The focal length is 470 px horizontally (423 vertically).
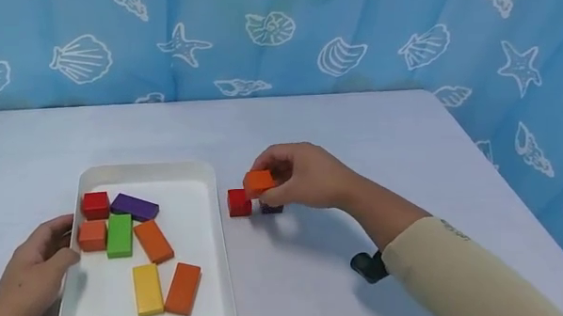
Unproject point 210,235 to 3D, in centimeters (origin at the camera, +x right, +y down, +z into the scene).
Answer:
(-9.3, 11.2, 61.7)

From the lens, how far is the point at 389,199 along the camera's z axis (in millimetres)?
516

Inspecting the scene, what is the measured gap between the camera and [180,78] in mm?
775

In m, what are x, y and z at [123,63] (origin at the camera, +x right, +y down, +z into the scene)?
(-0.259, -0.170, 0.726)

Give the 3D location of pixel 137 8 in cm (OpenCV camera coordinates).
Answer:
(-21.0, -24.2, 64.1)

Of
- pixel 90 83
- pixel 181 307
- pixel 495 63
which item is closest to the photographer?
pixel 181 307

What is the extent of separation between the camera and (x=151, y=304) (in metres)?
0.543

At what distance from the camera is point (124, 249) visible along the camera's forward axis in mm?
584

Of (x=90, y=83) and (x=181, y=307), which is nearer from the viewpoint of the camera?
(x=181, y=307)

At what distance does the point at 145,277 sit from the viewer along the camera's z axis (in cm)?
56.5

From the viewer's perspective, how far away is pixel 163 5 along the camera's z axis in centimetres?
63.9

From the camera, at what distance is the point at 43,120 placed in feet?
2.470

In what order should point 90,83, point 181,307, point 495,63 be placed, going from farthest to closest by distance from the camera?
point 495,63, point 90,83, point 181,307

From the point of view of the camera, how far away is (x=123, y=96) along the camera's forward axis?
2.564 feet

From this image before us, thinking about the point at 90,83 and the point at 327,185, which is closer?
the point at 327,185

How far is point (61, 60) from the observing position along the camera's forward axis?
2.241 ft

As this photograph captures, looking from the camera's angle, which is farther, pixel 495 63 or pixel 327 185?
pixel 495 63

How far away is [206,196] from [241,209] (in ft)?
0.173

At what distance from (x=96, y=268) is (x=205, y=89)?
1.247 ft

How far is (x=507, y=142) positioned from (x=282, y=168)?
0.464 meters

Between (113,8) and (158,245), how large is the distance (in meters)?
0.378

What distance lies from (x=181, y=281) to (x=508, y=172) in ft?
2.018

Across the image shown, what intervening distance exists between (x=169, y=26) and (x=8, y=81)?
27.6 centimetres
